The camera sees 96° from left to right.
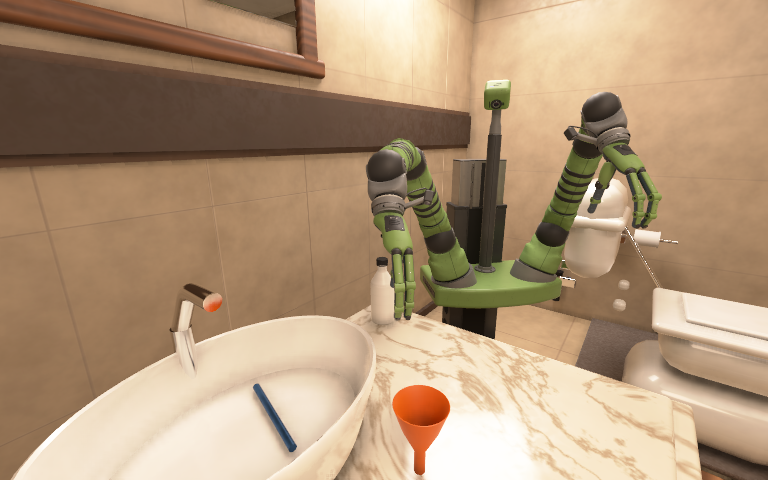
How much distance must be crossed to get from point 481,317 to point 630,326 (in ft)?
5.10

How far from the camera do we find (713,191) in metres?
2.07

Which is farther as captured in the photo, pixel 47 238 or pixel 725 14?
pixel 725 14

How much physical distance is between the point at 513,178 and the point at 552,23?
106.9 cm

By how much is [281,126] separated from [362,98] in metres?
0.56

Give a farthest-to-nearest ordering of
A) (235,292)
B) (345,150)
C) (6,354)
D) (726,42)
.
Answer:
(726,42) > (345,150) > (235,292) > (6,354)

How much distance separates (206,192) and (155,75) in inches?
15.27

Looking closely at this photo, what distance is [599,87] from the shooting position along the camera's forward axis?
228.9 cm

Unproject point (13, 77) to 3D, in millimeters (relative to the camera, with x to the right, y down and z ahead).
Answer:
(-881, -386, 824)

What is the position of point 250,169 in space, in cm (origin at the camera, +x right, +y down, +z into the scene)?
(-53.0, -28.0, 137.6)

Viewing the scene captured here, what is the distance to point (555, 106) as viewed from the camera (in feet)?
8.09

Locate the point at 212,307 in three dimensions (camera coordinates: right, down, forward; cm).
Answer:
(-26.1, 10.3, 52.6)

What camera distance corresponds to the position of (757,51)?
184.5 cm

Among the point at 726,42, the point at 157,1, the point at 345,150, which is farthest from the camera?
the point at 726,42

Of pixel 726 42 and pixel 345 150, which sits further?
pixel 726 42

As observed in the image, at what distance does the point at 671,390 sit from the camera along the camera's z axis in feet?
5.04

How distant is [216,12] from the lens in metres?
1.18

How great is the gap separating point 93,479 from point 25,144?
2.731 ft

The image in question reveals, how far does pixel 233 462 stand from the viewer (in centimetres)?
52.9

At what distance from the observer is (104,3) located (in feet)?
3.12

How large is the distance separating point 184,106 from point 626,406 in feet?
4.69

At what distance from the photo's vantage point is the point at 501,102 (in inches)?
48.93
